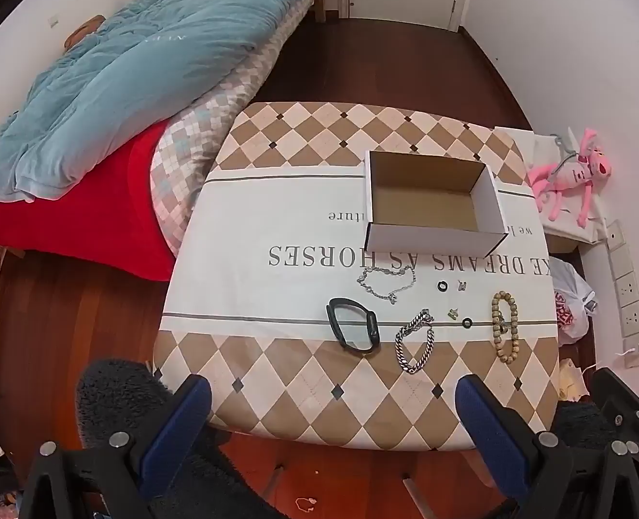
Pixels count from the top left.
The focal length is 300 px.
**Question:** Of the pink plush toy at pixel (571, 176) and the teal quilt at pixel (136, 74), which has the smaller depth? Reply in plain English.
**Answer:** Looks like the teal quilt.

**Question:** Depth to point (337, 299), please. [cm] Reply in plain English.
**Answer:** Around 36.3 centimetres.

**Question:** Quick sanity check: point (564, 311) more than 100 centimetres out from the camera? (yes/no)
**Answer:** no

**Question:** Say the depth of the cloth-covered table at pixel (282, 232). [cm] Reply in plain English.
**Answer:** The depth is 41.7 centimetres.

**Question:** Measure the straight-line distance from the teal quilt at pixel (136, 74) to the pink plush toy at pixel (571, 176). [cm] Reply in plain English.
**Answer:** It comes to 118.3 centimetres.

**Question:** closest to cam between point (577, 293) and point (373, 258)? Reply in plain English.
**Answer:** It looks like point (373, 258) is nearer.

